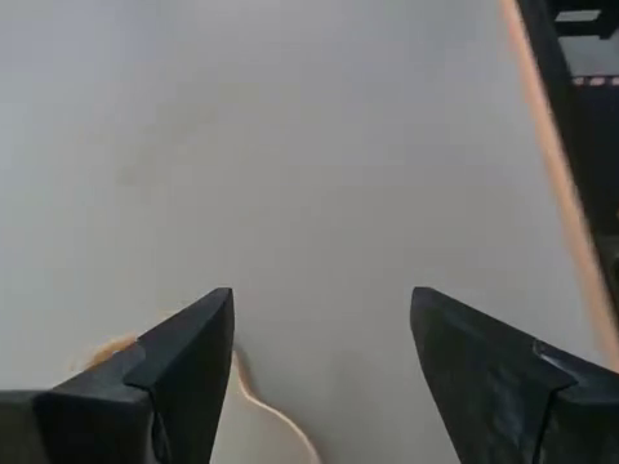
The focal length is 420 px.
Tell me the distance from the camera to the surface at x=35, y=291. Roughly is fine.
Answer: ~22 cm
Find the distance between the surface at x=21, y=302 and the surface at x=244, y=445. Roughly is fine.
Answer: ~14 cm
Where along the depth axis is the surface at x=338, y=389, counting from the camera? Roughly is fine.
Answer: ~20 cm
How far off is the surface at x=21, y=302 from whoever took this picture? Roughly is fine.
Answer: ~21 cm
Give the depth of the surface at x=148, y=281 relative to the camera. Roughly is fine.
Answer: ~22 cm
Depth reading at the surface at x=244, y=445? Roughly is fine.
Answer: ~18 cm
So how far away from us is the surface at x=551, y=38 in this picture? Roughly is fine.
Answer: ~30 cm
